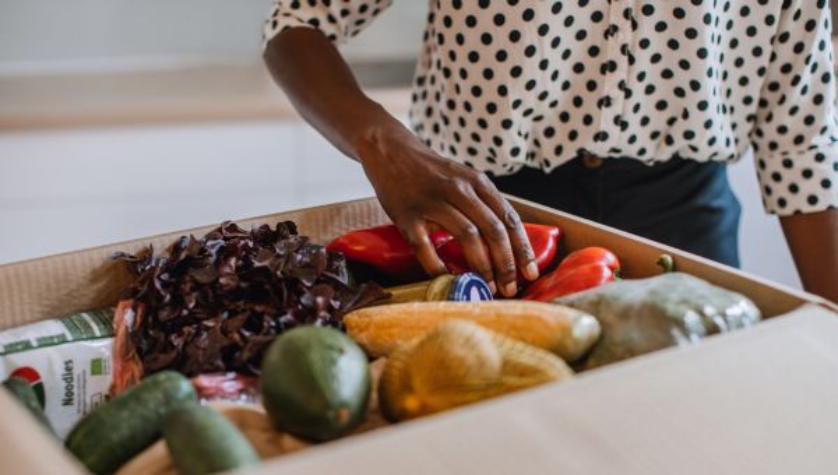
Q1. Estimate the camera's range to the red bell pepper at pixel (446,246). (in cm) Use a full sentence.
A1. From the lens, the red bell pepper at pixel (446,246) is about 134.7 centimetres away.

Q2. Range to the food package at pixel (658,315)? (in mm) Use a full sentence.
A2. The food package at pixel (658,315) appears at a camera distance of 1095 millimetres.

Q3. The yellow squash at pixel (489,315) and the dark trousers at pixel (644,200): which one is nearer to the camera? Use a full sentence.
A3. Looking at the yellow squash at pixel (489,315) and the dark trousers at pixel (644,200), what sits nearer the lens is the yellow squash.

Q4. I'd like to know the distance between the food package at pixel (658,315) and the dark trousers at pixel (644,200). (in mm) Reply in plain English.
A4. Straight-line distance, the food package at pixel (658,315) to the dark trousers at pixel (644,200): 606 millimetres.

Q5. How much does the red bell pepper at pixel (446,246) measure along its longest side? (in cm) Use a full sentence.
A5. Judging from the image, the red bell pepper at pixel (446,246) is about 21.6 centimetres long.

